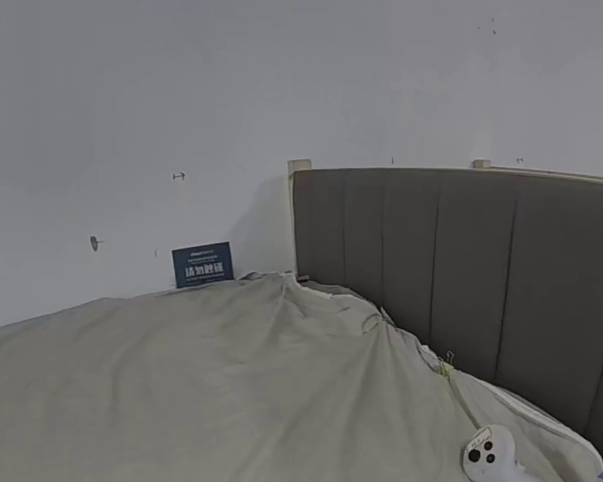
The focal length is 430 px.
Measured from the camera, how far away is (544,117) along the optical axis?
72.61 inches

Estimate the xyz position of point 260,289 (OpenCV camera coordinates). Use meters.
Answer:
(-0.102, 0.121, 1.072)

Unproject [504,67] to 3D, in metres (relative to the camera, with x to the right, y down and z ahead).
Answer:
(0.903, -0.772, 1.697)

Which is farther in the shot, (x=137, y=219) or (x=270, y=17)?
(x=270, y=17)

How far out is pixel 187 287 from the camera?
48.94 inches

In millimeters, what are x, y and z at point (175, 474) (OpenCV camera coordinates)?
(-134, 260, 412)

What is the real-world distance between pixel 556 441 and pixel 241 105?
3.769 ft

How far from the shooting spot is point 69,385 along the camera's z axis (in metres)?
0.608

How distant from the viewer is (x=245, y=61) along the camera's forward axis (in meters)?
1.245

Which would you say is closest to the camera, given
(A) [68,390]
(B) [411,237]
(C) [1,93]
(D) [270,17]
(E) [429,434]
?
(E) [429,434]

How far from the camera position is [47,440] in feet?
1.492

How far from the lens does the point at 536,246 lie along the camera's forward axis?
1.615 ft

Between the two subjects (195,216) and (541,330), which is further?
(195,216)

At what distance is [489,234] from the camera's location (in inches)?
22.27

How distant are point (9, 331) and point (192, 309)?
49.2 cm

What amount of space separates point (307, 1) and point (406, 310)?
41.94 inches

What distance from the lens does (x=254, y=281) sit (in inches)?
46.96

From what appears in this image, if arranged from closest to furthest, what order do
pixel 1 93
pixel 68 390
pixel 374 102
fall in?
pixel 68 390
pixel 1 93
pixel 374 102

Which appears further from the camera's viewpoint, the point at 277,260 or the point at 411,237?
the point at 277,260

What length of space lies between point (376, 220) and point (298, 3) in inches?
34.32

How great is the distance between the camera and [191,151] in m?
1.209

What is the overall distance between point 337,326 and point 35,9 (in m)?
1.170

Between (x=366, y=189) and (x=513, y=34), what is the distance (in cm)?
147.7
